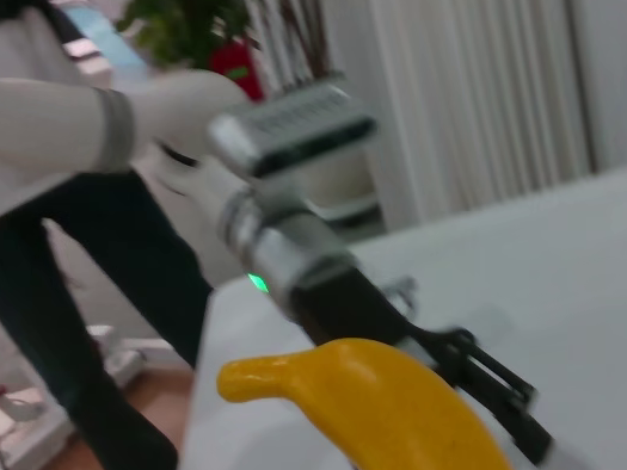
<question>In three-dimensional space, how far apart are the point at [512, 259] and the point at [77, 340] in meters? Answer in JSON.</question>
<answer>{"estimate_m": 0.98}</answer>
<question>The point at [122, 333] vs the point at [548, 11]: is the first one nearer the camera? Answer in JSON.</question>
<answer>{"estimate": false}</answer>
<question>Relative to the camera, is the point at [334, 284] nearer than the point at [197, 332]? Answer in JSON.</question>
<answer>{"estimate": true}</answer>
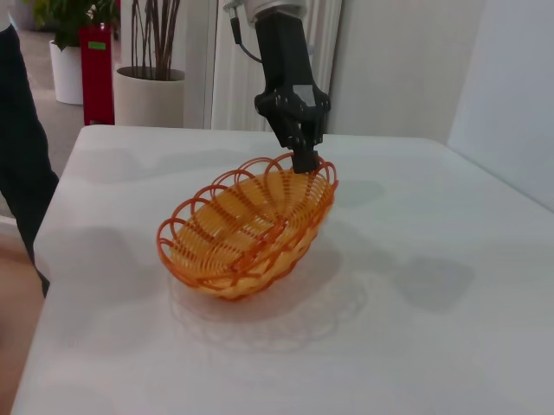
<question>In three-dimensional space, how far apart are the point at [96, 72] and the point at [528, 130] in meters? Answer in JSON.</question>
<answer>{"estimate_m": 2.90}</answer>
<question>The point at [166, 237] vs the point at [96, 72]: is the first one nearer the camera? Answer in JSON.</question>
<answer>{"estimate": true}</answer>
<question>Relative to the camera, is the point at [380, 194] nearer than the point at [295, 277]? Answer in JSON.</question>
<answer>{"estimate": false}</answer>
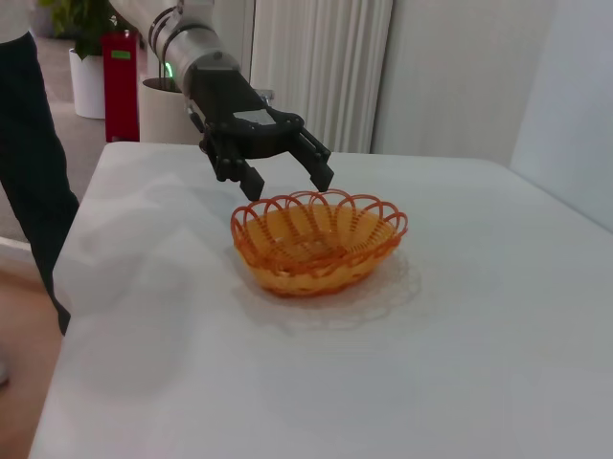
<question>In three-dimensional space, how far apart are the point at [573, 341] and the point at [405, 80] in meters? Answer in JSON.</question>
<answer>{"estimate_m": 1.58}</answer>
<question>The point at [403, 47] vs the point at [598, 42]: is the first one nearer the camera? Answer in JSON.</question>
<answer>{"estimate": false}</answer>
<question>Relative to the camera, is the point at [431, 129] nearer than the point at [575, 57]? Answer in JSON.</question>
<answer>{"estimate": false}</answer>
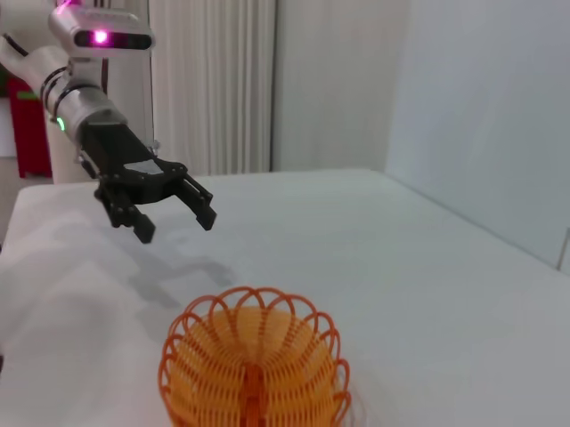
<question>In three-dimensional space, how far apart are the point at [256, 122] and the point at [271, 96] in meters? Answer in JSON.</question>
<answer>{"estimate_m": 0.12}</answer>
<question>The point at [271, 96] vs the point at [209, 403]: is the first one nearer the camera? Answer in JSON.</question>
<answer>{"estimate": false}</answer>
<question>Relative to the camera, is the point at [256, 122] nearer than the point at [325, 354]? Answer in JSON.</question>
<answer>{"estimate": false}</answer>
